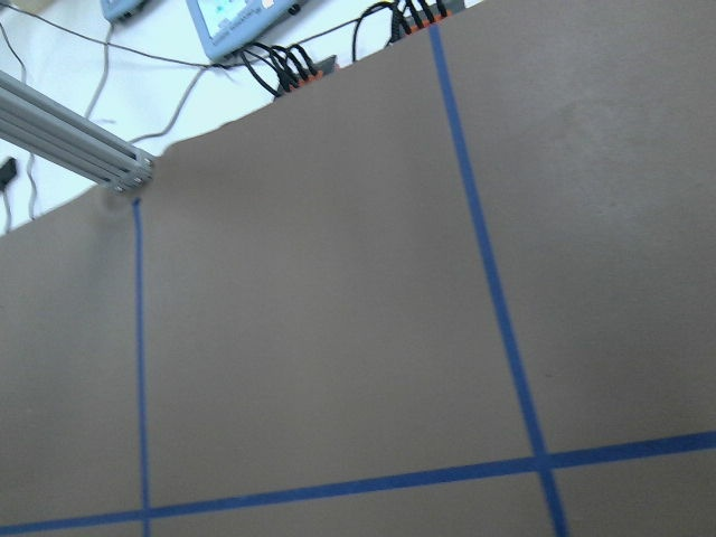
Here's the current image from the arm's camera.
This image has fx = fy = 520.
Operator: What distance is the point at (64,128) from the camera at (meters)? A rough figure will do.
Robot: 0.53 meters
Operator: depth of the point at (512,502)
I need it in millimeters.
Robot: 365 millimeters
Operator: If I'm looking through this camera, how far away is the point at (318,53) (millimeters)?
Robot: 698 millimeters
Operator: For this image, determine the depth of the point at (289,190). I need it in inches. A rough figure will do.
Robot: 21 inches
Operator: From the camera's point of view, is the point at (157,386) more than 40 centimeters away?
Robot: Yes
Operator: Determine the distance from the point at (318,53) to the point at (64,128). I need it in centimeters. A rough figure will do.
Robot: 33 centimeters
